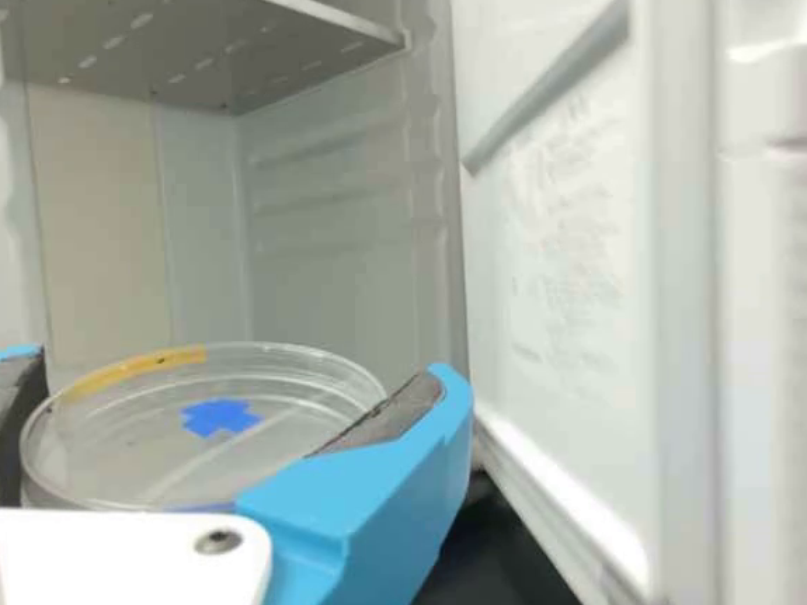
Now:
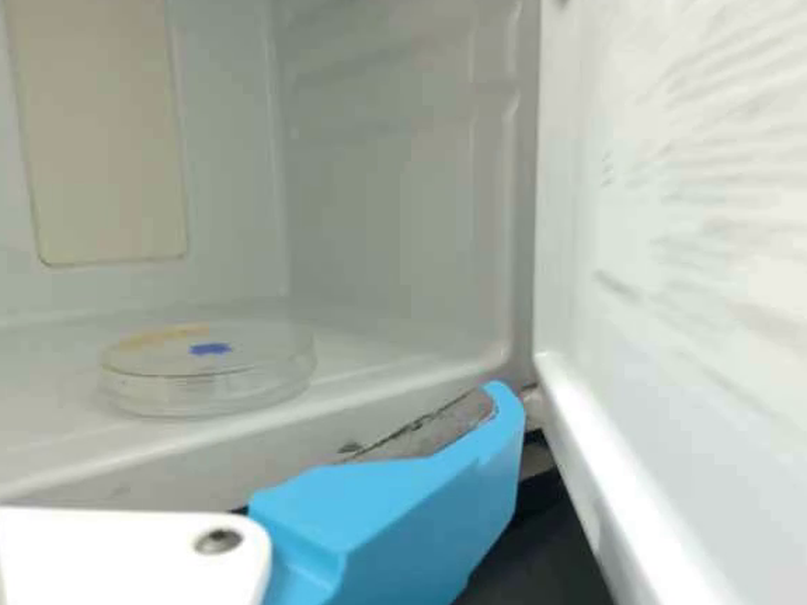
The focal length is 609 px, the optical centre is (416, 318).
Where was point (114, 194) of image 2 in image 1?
[110, 304]
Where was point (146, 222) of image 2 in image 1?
[136, 325]
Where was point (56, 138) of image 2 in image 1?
[64, 261]
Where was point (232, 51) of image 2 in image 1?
[206, 185]
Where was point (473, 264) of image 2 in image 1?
[420, 344]
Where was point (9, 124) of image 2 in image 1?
[26, 251]
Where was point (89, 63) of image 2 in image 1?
[92, 201]
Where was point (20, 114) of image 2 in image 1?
[35, 243]
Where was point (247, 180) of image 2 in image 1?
[219, 286]
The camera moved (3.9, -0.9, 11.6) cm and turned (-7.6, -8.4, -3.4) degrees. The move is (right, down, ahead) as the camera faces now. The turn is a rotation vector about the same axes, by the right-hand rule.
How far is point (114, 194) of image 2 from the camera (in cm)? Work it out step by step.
Match in image 1: (110, 304)
Lens distortion: small
Without the rotation = (110, 304) rotated by (7.6, 8.4, 3.4) degrees = (215, 211)
Parallax in x = 215 - 114 = 101 px
Pixels from centre = 215 - 416 = -201 px
Depth = (focal length · move right - pixels from centre · move ahead) / parallax = (609 · 3.9 - (-201) · 11.6) / 101 = (2375.1 - (-2331.6)) / 101 = 4706.7 / 101 = 46.6 cm
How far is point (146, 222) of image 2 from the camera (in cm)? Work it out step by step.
Match in image 1: (136, 325)
Lens distortion: small
Without the rotation = (136, 325) rotated by (7.6, 8.4, 3.4) degrees = (239, 232)
Parallax in x = 239 - 146 = 93 px
Pixels from centre = 239 - 416 = -177 px
Depth = (focal length · move right - pixels from centre · move ahead) / parallax = (609 · 3.9 - (-177) · 11.6) / 93 = (2375.1 - (-2053.2)) / 93 = 4428.3 / 93 = 47.6 cm
